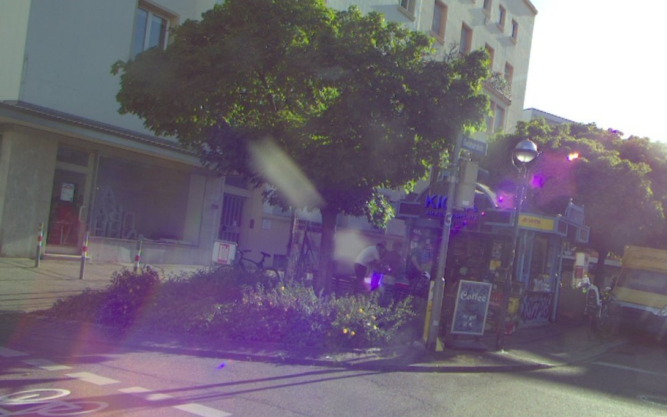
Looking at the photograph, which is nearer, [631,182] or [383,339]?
[383,339]

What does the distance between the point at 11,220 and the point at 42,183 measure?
3.58 feet

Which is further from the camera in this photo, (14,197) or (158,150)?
(158,150)

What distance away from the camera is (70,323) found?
864 centimetres

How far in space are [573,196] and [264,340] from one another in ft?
43.1

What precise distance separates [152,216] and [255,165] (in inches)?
500

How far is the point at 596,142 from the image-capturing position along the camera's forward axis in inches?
961

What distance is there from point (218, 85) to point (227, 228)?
36.1 feet

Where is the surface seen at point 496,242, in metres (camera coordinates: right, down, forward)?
(4.15, 0.81, 14.92)

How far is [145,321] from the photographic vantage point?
8.72m

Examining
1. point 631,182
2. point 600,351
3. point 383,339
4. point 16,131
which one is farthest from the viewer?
point 631,182

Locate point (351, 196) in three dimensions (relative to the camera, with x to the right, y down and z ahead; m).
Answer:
(0.31, -0.18, 9.61)

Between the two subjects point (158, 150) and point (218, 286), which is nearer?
point (218, 286)

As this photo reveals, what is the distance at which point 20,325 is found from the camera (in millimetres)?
8464

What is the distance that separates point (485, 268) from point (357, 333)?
768 centimetres

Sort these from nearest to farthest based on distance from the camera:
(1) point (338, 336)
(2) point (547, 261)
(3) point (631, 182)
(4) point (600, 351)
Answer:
(1) point (338, 336) < (4) point (600, 351) < (2) point (547, 261) < (3) point (631, 182)

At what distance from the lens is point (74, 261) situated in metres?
16.0

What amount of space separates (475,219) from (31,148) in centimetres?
1055

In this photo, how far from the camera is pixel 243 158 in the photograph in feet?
33.0

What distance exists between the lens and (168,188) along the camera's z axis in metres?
21.5

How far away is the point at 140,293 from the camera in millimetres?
8988

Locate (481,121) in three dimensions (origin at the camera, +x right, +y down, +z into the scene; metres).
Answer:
(2.48, -1.40, 9.92)

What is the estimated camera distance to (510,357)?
33.2ft
